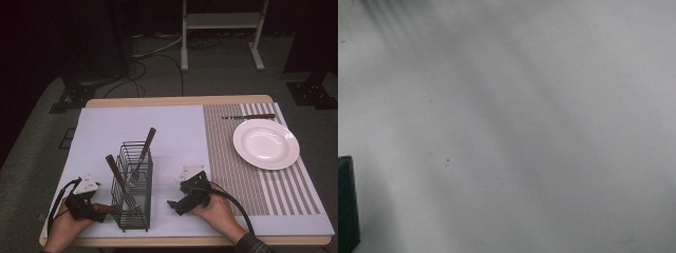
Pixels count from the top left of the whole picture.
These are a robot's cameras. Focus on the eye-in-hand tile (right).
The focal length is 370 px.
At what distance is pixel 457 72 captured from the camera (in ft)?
0.394

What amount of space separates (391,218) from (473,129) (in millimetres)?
34

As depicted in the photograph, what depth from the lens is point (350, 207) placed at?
80 millimetres

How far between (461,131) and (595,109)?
0.042m

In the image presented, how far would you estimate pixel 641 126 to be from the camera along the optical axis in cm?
11.2

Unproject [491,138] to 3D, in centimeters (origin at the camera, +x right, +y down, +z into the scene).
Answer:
(-0.5, 0.4, 10.9)

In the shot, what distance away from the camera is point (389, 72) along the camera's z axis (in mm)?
120

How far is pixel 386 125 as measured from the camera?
11.0 centimetres

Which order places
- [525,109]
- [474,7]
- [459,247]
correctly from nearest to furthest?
[459,247], [525,109], [474,7]

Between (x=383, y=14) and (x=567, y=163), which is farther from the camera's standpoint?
(x=383, y=14)

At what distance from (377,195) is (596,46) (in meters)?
0.085

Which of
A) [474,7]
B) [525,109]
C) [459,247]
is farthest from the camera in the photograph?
[474,7]

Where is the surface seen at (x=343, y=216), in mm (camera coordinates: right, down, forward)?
(-35, 19, 77)

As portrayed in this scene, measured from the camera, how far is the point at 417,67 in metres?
0.121

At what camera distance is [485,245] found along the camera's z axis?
3.69 inches

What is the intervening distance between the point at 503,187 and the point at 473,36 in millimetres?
55

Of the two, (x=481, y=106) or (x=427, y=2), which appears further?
(x=427, y=2)

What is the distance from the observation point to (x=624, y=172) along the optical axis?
105mm

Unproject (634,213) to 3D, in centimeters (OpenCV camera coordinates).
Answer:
(3.4, 2.3, 9.9)

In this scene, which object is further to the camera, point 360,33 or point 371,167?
point 360,33

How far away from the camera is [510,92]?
0.117m

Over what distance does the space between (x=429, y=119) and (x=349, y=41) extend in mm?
43

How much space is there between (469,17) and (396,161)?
0.192 ft
